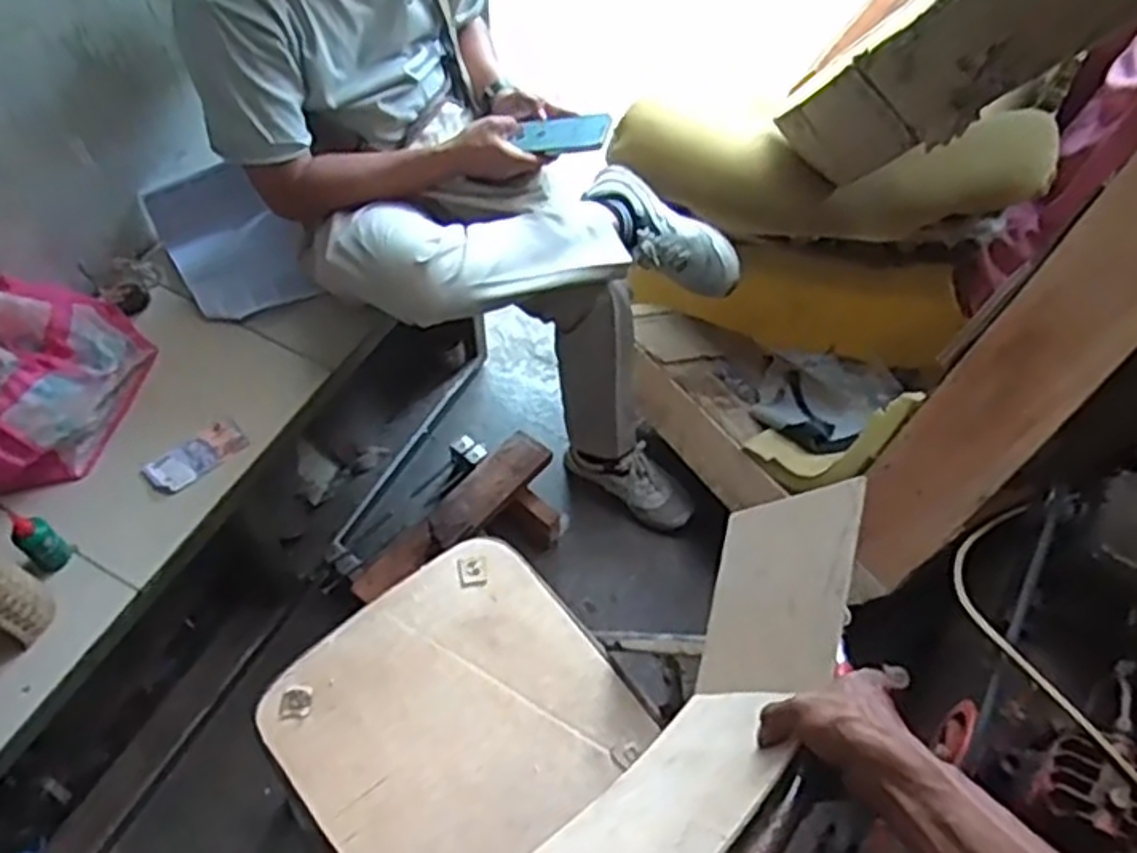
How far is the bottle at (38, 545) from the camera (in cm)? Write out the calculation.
Opposite edges: (13, 517), (64, 567)
Physical size parallel to the image plane ~ 8.8 cm
Size in the image = sqrt((64 - 13)**2 + (567 - 517)**2) = 71 px
Focal length ~ 890 px
Depth = focal length * physical size / size in the image = 890 * 8.8 / 71 = 110.3 cm
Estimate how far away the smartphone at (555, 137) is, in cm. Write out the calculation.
Opposite edges: (510, 141), (609, 131)
Physical size parallel to the image plane ~ 13.6 cm
Size in the image = sqrt((609 - 510)**2 + (141 - 131)**2) = 100 px
Depth = focal length * physical size / size in the image = 890 * 13.6 / 100 = 121.0 cm
